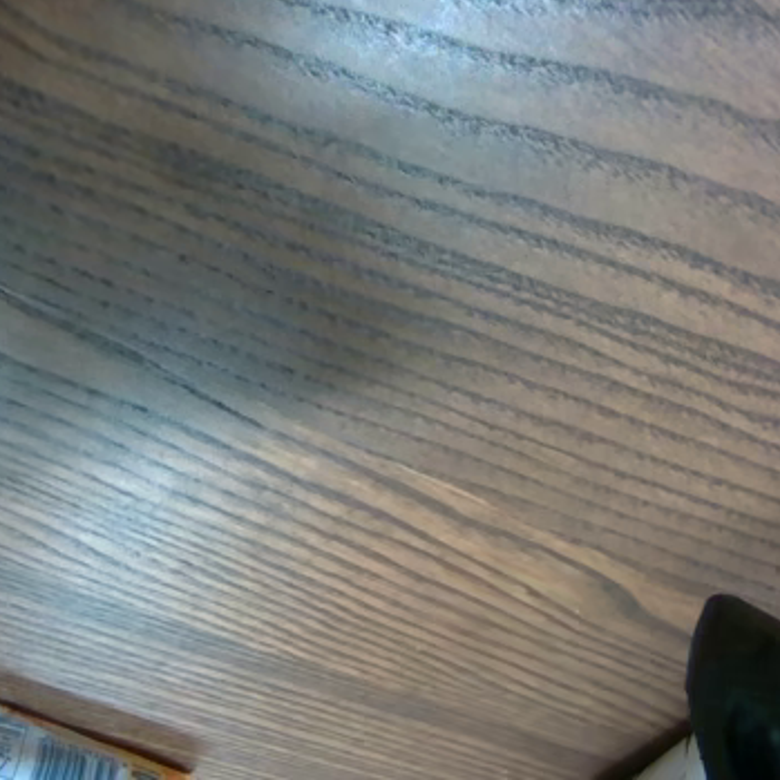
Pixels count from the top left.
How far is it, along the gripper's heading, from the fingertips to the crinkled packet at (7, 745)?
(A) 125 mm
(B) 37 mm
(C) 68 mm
(C) 68 mm
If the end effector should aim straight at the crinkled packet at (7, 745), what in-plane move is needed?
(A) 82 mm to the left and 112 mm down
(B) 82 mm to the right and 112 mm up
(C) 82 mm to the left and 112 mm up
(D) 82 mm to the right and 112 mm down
(A) 82 mm to the left and 112 mm down
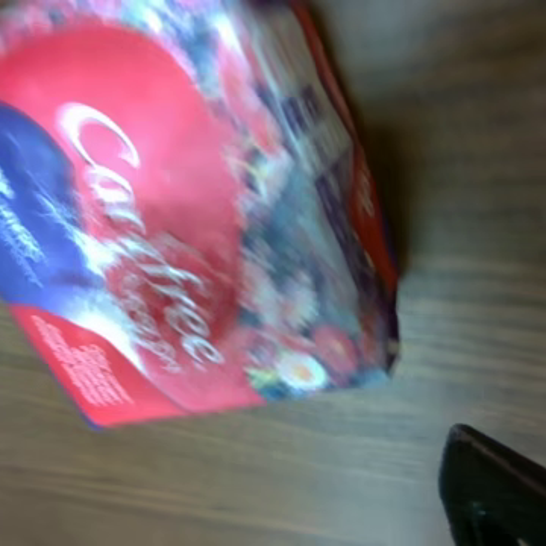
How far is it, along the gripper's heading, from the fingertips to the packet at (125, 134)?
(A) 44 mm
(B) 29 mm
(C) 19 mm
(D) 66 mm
(A) 44 mm
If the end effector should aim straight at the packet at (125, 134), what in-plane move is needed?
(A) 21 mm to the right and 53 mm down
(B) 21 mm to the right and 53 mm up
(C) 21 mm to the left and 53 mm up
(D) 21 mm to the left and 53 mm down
(C) 21 mm to the left and 53 mm up
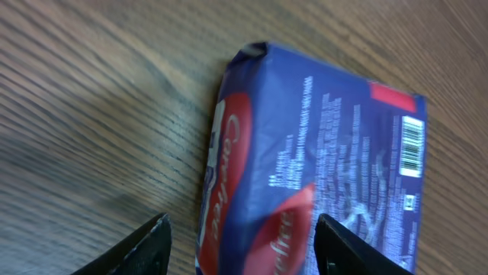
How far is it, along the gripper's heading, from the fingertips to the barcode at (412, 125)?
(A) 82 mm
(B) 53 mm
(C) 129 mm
(B) 53 mm
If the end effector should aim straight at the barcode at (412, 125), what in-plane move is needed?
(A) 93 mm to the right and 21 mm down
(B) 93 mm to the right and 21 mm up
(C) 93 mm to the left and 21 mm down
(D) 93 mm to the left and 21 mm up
(B) 93 mm to the right and 21 mm up
